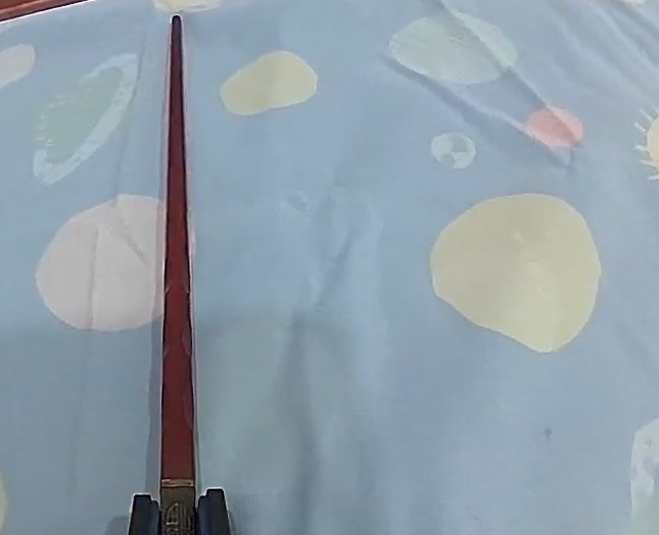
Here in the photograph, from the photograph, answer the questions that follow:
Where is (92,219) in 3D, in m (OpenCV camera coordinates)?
(-0.068, -0.015, 0.176)

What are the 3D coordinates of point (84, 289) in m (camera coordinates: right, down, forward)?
(-0.064, 0.005, 0.159)

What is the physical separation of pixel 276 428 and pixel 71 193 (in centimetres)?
10.5

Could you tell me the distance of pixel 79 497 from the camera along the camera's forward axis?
0.394 ft

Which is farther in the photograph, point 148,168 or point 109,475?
point 148,168

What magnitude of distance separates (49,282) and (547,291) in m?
0.130

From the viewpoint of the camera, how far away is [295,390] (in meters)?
0.136

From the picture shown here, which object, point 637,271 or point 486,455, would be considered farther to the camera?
point 637,271

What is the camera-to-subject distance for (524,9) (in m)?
0.238

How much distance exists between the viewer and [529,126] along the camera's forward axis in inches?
7.44

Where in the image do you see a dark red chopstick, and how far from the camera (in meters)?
[176,246], 0.164 meters

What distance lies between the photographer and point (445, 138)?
187mm

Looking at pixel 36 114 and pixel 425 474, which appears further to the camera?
pixel 36 114

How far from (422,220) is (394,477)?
70 millimetres

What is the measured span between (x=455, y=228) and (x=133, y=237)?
0.087 m

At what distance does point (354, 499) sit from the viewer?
119 mm

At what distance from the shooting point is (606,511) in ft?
0.376

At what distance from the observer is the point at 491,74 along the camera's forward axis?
20.8 cm
